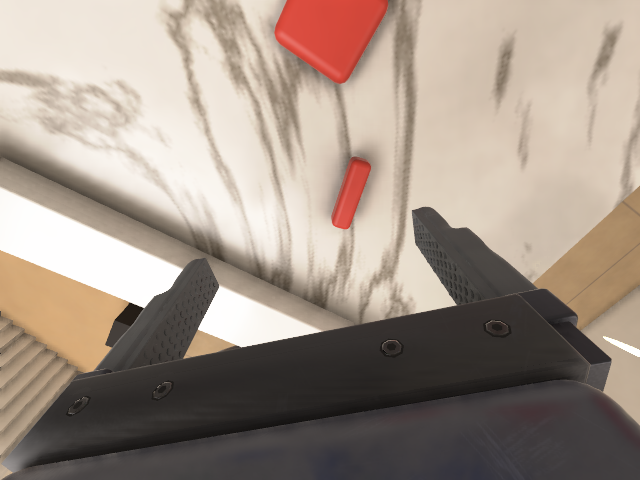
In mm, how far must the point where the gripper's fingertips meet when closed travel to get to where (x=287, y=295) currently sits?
102

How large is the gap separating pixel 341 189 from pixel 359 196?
0.046 feet

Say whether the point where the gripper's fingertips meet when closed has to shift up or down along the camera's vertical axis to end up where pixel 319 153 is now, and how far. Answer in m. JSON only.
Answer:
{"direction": "up", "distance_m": 0.066}

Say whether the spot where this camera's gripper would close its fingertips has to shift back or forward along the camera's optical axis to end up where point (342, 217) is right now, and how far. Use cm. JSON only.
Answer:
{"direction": "forward", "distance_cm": 4.7}

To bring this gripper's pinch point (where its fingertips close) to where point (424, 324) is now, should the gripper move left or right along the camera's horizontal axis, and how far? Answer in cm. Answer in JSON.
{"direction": "right", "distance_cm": 2.8}

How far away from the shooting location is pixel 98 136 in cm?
19.4

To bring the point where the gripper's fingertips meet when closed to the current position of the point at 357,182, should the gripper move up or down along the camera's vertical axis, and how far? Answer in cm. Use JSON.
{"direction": "up", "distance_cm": 4.4}

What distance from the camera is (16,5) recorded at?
0.536 ft

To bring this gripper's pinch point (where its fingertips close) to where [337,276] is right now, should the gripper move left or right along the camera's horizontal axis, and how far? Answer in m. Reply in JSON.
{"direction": "right", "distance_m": 0.020}

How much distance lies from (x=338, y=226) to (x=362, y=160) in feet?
0.157

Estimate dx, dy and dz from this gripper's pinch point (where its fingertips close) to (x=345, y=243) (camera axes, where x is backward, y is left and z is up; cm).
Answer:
(-7.7, -2.6, 0.3)

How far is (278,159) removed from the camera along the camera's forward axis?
7.98 inches

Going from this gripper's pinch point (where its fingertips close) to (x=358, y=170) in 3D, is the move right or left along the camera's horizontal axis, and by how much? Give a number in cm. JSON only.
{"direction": "right", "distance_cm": 3.1}

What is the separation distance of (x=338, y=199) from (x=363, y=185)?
20 millimetres

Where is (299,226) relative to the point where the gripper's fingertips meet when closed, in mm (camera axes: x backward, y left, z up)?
(-70, 10, 16)

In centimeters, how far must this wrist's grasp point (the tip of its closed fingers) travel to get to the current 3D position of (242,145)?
9.5

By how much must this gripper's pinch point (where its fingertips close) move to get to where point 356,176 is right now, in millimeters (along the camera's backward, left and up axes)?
(-35, -30, 47)

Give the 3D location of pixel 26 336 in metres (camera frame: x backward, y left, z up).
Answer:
(-1.466, 1.483, -0.488)

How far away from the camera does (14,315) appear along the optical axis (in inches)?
56.12

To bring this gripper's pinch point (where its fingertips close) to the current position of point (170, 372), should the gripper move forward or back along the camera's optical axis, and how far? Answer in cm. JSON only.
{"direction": "back", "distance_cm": 8.8}
